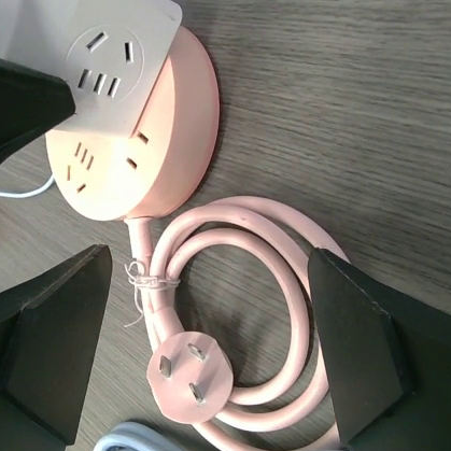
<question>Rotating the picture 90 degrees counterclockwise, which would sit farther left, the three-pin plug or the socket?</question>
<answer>The socket</answer>
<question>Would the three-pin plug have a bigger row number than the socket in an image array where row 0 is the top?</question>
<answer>Yes</answer>
